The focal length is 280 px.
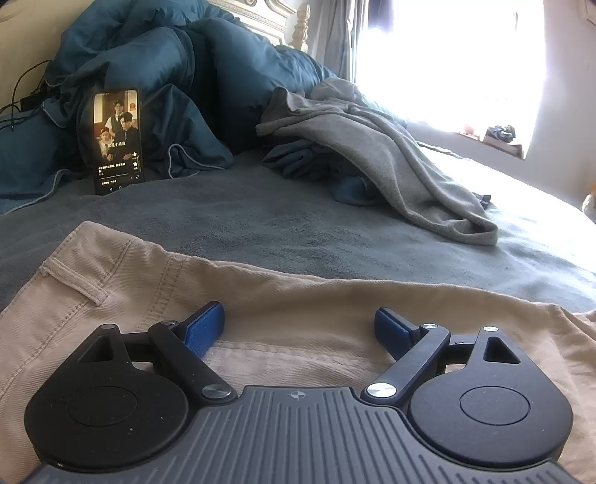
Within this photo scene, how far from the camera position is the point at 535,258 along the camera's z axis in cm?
29.3

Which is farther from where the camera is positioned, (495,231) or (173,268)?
(495,231)

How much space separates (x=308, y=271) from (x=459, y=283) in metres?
0.138

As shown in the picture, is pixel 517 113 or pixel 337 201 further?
pixel 517 113

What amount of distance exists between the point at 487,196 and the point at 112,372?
2.072ft

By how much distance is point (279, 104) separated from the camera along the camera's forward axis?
45.3cm

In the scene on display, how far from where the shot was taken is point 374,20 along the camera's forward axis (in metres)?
1.540

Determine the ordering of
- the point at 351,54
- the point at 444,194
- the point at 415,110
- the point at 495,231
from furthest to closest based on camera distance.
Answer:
the point at 415,110, the point at 351,54, the point at 444,194, the point at 495,231

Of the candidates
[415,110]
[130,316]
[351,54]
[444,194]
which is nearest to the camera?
[130,316]

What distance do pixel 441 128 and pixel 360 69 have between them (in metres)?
0.752

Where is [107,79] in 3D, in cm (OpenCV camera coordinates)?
(-26.7, -23.1, 26.9)

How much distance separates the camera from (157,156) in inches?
14.37

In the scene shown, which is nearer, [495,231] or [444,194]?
[495,231]

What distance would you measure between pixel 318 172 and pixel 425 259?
215mm

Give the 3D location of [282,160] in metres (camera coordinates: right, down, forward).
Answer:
(-0.025, -0.132, 0.419)

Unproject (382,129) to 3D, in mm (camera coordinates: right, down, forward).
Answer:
(145, -200, 439)

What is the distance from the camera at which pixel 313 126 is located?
1.289 ft

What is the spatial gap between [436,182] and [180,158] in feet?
1.286

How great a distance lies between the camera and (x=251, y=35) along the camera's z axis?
47.7 centimetres

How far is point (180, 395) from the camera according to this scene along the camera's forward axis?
55 mm

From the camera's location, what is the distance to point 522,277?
0.242m

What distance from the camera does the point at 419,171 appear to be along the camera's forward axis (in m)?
0.388

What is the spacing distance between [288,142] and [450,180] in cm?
28.7
